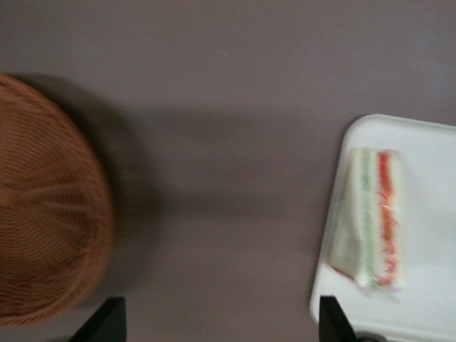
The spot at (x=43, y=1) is 0.0 cm above the table.
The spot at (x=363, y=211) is 4.6 cm above the table.
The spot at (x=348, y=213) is 3.4 cm above the table.
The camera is 37.6 cm above the table.
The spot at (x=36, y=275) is 2.1 cm above the table.
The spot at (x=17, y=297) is 3.2 cm above the table.
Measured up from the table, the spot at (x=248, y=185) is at 0.0 cm.
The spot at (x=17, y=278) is 2.0 cm above the table.
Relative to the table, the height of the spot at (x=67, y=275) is 3.3 cm.
